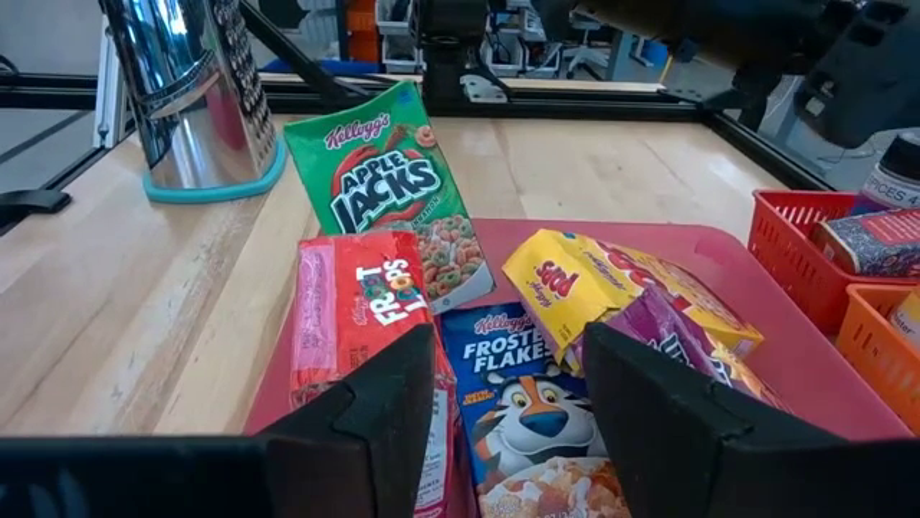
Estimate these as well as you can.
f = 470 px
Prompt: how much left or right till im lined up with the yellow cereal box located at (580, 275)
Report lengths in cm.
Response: right 4.3

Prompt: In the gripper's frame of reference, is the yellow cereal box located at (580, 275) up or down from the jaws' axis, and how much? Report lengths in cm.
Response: down 2.5

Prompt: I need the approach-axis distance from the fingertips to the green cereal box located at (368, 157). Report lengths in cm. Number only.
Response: 14.6

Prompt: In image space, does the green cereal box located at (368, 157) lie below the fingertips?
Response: no

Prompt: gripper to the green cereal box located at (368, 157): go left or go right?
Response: left

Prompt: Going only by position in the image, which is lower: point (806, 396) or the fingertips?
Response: point (806, 396)

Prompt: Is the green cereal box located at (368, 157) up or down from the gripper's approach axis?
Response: up

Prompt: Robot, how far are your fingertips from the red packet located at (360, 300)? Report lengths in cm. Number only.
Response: 5.1

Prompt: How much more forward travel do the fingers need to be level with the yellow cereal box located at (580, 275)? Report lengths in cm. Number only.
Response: 10.3

